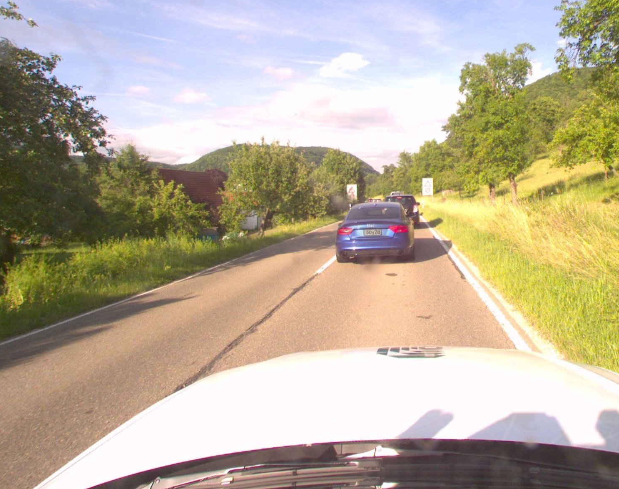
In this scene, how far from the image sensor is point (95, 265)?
15.1m

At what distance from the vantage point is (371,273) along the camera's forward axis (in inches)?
318

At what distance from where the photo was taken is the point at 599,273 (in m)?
5.20

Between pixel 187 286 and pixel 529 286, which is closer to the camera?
pixel 529 286

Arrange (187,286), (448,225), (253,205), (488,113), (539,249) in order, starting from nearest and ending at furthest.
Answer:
1. (539,249)
2. (187,286)
3. (448,225)
4. (488,113)
5. (253,205)

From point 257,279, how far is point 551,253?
5768 mm

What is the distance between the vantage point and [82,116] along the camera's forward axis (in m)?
8.55

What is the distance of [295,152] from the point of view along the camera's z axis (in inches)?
1074

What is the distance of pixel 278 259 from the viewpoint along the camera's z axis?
11.3 m

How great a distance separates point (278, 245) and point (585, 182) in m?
17.8

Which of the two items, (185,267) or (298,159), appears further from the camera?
(298,159)

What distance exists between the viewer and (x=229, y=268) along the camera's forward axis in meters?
10.4

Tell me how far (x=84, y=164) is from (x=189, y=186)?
143 ft

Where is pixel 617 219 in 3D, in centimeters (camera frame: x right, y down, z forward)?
(645, -45, 736)

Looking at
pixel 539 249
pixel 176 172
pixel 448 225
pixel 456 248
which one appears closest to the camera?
pixel 539 249

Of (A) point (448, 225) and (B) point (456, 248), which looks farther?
(A) point (448, 225)

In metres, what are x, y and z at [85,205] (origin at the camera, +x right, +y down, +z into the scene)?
(-9.59, -1.89, 20.78)

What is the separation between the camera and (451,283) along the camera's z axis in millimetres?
6670

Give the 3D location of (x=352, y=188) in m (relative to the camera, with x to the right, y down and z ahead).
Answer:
(5.62, -6.98, 51.20)

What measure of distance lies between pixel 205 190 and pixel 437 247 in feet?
149

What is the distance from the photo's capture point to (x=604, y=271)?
4.96 m

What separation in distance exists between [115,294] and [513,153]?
1762cm

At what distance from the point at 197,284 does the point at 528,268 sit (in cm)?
633
